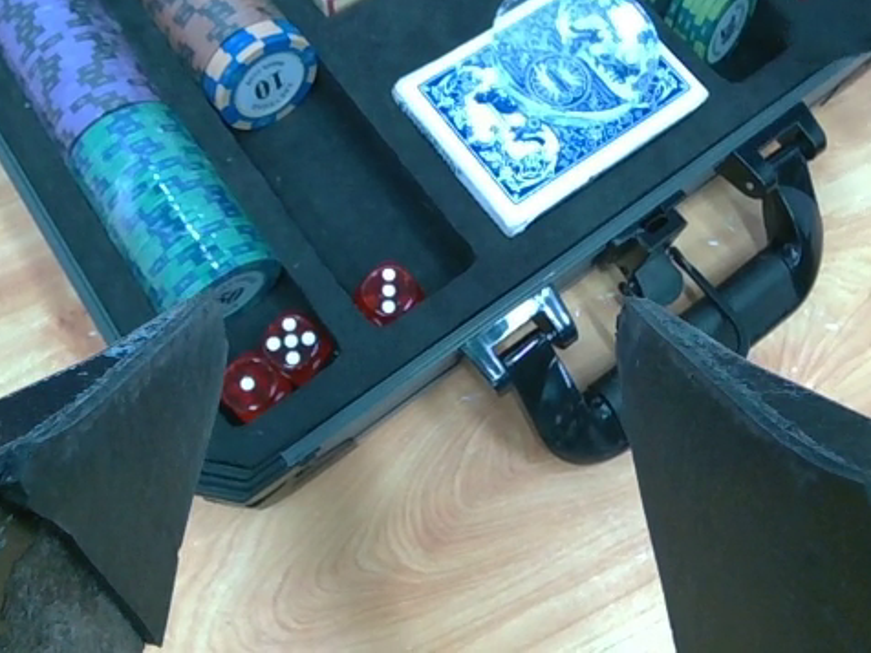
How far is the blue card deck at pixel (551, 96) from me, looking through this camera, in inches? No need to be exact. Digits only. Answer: 11
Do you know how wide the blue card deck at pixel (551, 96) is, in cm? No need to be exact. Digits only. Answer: 6
